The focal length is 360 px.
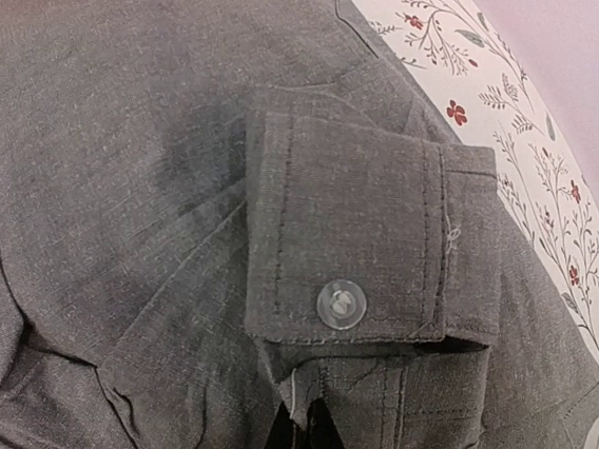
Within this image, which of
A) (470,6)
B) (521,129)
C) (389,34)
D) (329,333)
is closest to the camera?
(329,333)

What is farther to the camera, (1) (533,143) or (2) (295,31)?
(1) (533,143)

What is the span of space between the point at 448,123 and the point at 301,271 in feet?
0.451

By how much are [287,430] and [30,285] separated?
3.16 inches

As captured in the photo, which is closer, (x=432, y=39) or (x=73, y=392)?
(x=73, y=392)

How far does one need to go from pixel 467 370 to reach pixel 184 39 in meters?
0.146

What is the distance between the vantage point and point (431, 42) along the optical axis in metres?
0.202

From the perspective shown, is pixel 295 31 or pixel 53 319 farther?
pixel 295 31

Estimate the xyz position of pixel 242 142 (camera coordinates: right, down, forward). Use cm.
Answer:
(-1.9, -2.7, 11.5)

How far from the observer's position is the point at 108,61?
10.3 cm

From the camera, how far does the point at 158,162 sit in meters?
0.102

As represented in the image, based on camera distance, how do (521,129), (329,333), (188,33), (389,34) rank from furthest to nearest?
(521,129)
(389,34)
(188,33)
(329,333)

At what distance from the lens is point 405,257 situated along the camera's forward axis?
0.284 ft

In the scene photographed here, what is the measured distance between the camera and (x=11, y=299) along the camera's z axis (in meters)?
0.079

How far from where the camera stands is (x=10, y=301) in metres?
0.079

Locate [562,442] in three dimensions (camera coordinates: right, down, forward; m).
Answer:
(0.144, 0.118, 0.134)

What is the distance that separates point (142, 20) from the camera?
0.366 ft

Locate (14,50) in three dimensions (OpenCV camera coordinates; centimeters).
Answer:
(-10.5, -6.5, 9.2)

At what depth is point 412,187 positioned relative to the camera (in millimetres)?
91

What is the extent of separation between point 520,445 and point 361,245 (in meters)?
0.138

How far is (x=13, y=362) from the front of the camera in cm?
7.5

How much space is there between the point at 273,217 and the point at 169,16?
3.74 inches

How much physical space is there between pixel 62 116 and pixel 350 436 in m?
0.129
